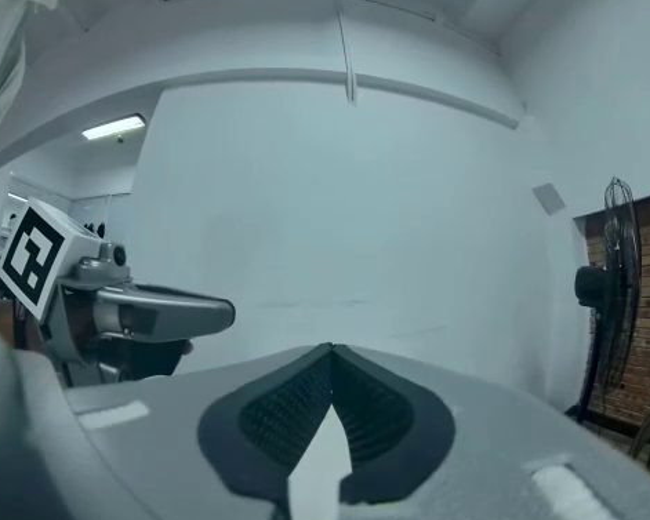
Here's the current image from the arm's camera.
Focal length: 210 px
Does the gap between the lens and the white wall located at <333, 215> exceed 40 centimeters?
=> yes
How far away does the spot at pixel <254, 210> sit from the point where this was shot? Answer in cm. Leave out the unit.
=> 74.6
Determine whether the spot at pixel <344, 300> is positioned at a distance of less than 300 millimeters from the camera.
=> no
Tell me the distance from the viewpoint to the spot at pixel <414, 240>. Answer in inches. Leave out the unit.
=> 32.1
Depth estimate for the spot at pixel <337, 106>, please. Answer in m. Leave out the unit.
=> 0.812
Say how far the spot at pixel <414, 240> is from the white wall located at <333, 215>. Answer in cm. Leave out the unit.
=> 35.2
